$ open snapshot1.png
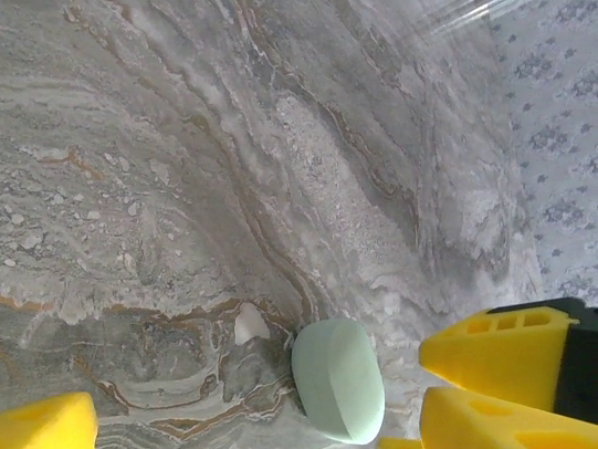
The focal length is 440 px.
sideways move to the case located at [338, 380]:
38 mm right
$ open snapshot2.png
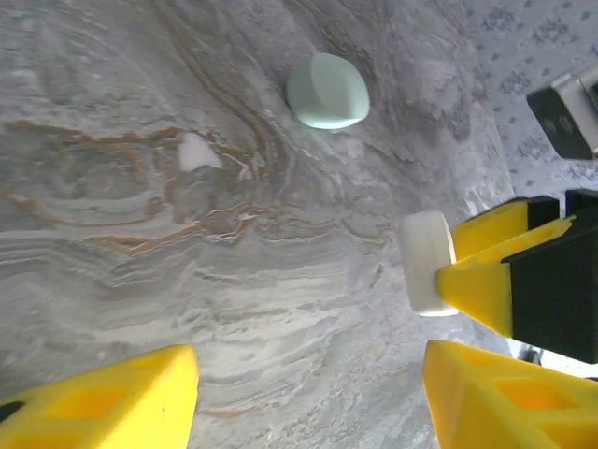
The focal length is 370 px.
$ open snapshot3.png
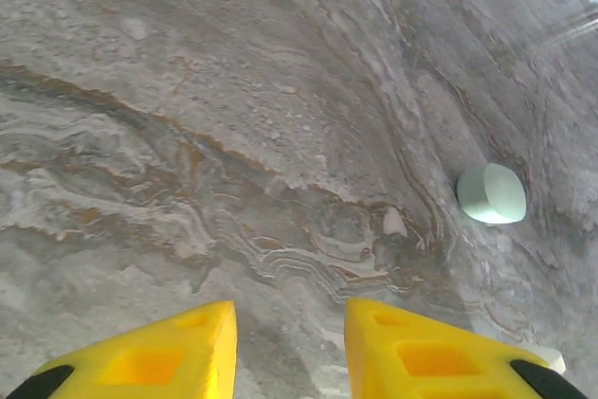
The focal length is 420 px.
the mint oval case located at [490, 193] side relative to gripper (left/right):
Right
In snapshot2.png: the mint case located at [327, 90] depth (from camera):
208 mm
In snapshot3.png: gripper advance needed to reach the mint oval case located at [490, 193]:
181 mm
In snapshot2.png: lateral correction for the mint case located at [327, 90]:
Right
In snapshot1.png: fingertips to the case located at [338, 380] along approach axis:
82 mm
